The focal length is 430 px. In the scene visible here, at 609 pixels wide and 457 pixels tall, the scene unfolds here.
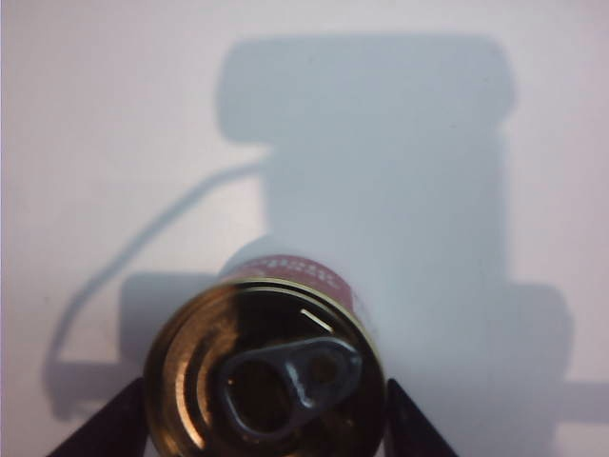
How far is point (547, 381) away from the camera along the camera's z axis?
0.130 meters

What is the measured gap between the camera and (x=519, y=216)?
12.5 centimetres

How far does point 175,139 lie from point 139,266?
0.040 meters

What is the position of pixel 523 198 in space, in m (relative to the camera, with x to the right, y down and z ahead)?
(0.061, -0.008, 0.125)

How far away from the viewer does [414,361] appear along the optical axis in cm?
13.2

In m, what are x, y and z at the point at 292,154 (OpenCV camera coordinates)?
(-0.005, -0.021, 0.127)

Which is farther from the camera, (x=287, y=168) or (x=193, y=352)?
(x=287, y=168)

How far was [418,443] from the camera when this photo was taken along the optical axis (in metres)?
0.079

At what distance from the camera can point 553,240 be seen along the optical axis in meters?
0.125

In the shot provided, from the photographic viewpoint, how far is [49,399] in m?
0.140

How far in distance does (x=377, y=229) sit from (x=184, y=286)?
0.061m

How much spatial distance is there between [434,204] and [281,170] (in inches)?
1.81

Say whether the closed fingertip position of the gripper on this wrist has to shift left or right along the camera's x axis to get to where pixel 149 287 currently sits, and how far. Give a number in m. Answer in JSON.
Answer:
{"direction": "left", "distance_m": 0.041}

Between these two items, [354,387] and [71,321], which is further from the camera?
[71,321]

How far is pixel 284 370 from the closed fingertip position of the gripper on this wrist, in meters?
0.006

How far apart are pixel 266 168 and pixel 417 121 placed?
0.045 m

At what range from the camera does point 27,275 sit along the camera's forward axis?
0.446ft

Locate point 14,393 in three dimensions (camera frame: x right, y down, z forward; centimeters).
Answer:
(-9.6, 5.4, 14.1)

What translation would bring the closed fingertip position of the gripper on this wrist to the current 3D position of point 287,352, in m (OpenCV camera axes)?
(0.004, -0.009, 0.001)

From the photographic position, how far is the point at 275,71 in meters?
0.125

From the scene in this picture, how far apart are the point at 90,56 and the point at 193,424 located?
106 millimetres

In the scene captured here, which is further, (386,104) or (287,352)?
(386,104)

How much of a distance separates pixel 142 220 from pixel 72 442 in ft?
0.227

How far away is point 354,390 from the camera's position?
9.7cm

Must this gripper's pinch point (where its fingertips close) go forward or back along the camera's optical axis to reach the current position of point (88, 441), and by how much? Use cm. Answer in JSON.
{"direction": "back", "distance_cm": 1.9}
